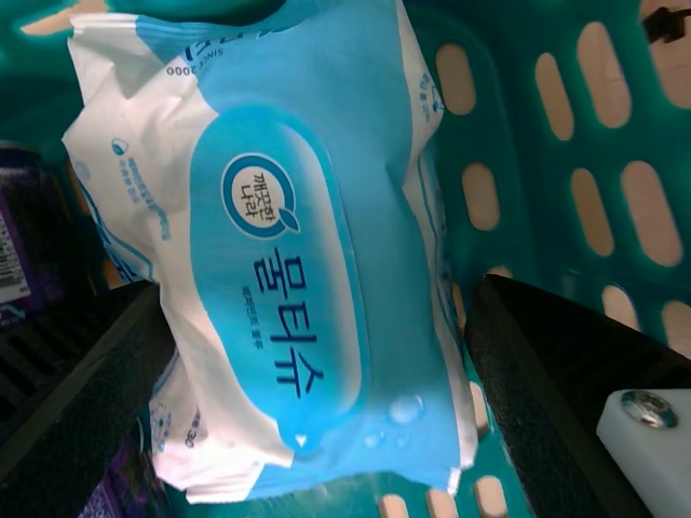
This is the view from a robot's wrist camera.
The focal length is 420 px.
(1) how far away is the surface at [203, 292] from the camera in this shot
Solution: Roughly 10.0 cm
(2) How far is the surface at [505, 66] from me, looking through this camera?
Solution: Roughly 12.0 cm
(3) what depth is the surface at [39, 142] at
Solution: Roughly 12.6 cm
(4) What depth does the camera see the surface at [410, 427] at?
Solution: Roughly 10.5 cm
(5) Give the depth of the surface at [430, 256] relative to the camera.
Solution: Roughly 10.2 cm
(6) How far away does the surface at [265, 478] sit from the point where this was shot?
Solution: Roughly 11.3 cm
